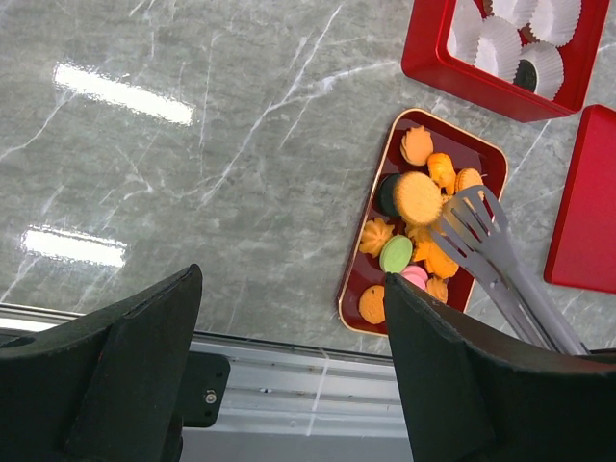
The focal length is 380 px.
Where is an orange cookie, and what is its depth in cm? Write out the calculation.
Pixel: (371, 300)
Edges: (372, 286), (372, 323)
Apparent size = 323 − 286 = 37 px
Physical size ≈ 4.2 cm
Depth = focal length × physical size / apparent size = 380 × 4.2 / 37 = 43.1 cm
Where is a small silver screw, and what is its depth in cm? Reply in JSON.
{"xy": [210, 395], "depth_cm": 36.2}
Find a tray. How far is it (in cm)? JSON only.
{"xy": [467, 149], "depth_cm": 43.2}
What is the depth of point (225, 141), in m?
0.341
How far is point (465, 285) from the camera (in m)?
0.445
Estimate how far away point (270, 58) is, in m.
0.345
